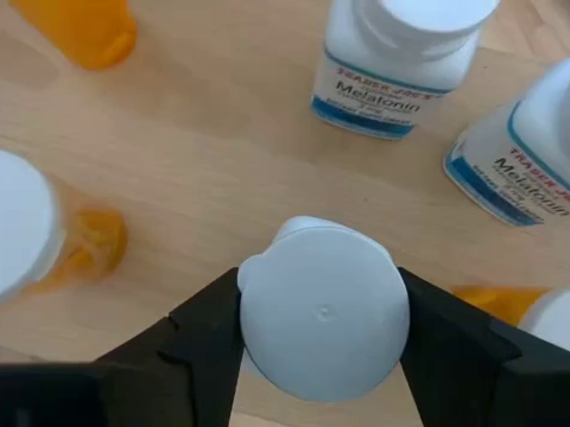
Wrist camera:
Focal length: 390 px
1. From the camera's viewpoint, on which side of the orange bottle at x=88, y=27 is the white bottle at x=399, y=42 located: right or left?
right
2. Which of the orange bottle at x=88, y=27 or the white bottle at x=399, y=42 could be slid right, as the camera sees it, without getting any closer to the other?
the white bottle
